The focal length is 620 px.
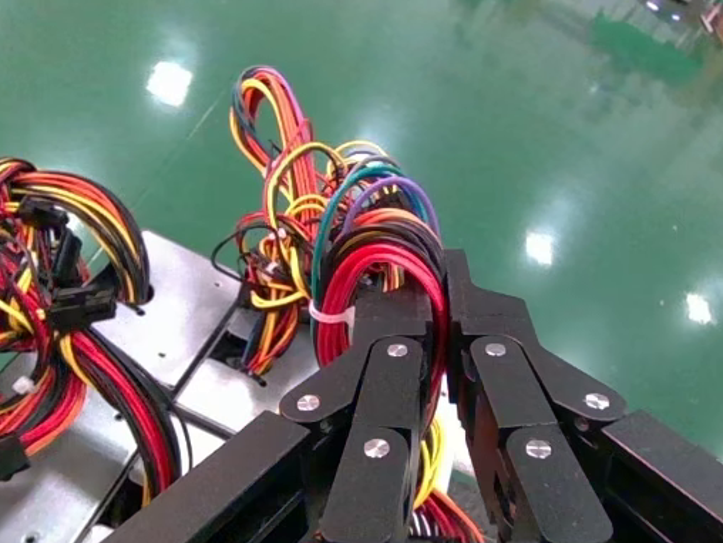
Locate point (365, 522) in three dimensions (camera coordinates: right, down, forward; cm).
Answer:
(0.1, 3.1, 7.8)

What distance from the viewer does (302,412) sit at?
10.1cm

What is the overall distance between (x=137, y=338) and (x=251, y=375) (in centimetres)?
5.3

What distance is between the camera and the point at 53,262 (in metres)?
0.277

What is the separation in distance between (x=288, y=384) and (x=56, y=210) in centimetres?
13.4

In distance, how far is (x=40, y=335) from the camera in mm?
211

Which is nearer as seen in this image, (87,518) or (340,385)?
(340,385)

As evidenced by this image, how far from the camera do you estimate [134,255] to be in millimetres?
299

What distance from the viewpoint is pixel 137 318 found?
0.289 meters

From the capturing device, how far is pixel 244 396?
0.279 metres

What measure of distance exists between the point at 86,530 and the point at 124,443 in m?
0.034

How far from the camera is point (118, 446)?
0.246 m

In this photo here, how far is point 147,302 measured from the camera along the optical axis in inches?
11.68

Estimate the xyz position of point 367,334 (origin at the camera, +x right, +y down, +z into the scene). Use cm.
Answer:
(0.1, 1.2, 12.4)

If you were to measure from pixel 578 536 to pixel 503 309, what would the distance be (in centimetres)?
6.1

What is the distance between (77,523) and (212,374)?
8.0cm

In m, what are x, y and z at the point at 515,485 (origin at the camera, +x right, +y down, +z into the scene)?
(0.021, 0.029, 0.084)

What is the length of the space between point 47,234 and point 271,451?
0.792 feet

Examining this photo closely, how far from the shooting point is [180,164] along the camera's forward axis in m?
1.842
